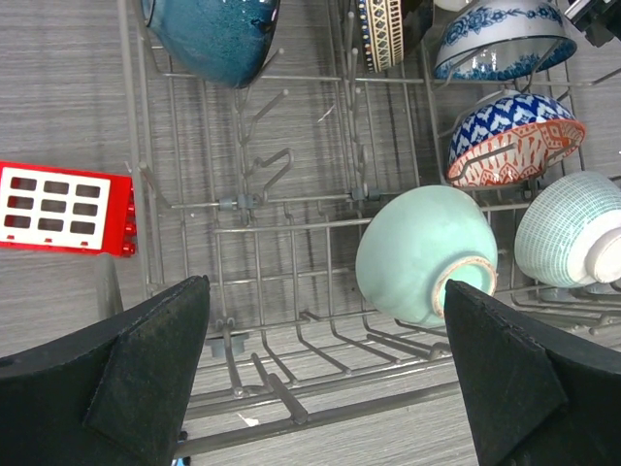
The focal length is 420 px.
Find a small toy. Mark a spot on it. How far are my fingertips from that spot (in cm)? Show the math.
Where the fingertips would meet: pixel (325, 286), depth: about 14.9 cm
Small toy: pixel (56, 209), depth: about 31.4 cm
Forward = object depth - fingertip depth = 31.4 - 14.9 = 16.5 cm
Right of the fingertips: about -20.6 cm
Down from the fingertips: about -3.8 cm
Straight-line distance = sqrt(forward^2 + right^2 + down^2) = sqrt(16.5^2 + (-20.6)^2 + (-3.8)^2) = 26.7 cm
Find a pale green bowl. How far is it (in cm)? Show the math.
Location: (428, 242)
Edge pixels: (364, 296), (486, 218)
Span in pixels = sqrt((486 - 364)^2 + (296 - 218)^2) = 145 px
Physical span: about 11.0 cm
Depth = focal length * physical span / span in pixels = 420 * 11.0 / 145 = 31.9 cm
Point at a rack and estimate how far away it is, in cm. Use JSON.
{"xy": [268, 174], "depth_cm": 39.1}
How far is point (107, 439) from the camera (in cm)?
8.1
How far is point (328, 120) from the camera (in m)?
0.409
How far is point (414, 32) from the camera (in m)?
0.337
